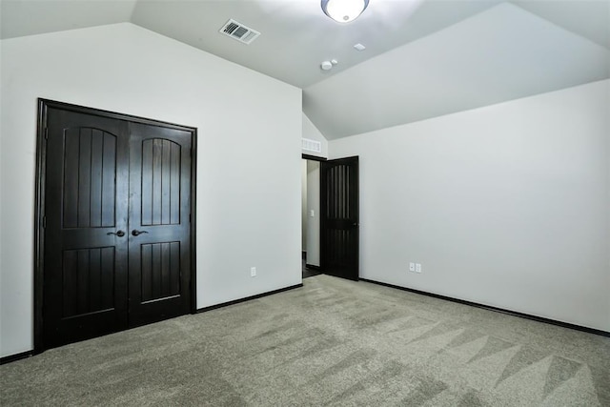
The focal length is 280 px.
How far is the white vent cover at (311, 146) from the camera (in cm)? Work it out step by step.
Edge pixels: (301, 144), (321, 147)
Real span ≈ 37.6 cm
Span in pixels = sqrt((321 - 301)^2 + (147 - 144)^2) = 20 px
Distance from the camera = focal length * real span / span in pixels = 280 * 37.6 / 20 = 526.4 cm
